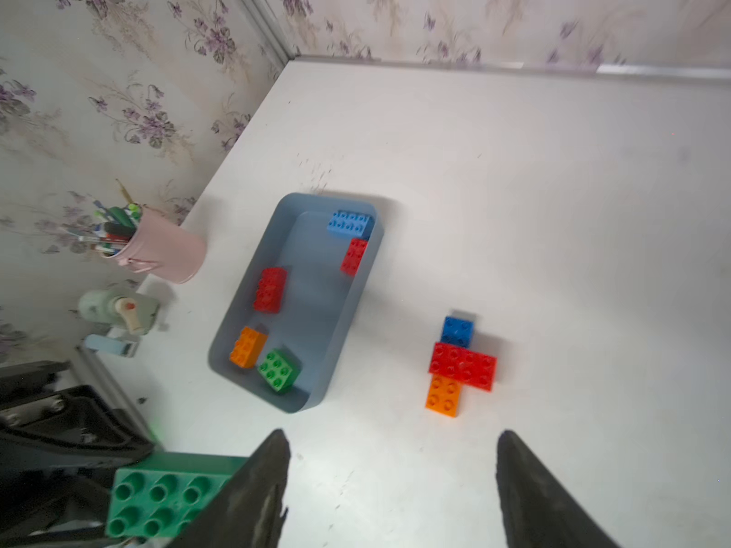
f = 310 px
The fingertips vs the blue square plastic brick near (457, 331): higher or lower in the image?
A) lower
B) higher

A) lower

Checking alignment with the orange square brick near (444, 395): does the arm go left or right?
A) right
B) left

A) right

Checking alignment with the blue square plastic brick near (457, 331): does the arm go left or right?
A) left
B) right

B) right

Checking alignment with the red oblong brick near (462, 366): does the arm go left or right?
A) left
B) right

B) right

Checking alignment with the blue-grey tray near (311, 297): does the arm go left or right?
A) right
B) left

B) left

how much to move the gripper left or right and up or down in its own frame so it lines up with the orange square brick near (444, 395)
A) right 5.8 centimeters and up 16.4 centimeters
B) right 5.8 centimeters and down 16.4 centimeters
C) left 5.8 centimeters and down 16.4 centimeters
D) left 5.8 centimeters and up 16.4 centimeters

B) right 5.8 centimeters and down 16.4 centimeters

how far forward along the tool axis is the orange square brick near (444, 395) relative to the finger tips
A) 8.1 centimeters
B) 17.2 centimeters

B) 17.2 centimeters

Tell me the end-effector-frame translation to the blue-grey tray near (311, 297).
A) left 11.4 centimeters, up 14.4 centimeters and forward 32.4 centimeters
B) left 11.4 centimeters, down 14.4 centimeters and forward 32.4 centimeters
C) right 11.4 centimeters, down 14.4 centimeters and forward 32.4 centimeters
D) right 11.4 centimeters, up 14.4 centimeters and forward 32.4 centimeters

B) left 11.4 centimeters, down 14.4 centimeters and forward 32.4 centimeters

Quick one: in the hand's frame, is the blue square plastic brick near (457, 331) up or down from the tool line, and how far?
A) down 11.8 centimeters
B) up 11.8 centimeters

A) down 11.8 centimeters

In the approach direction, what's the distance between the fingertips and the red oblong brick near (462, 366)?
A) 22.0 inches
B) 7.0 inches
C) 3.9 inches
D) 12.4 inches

B) 7.0 inches

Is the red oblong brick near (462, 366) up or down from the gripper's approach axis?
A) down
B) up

A) down

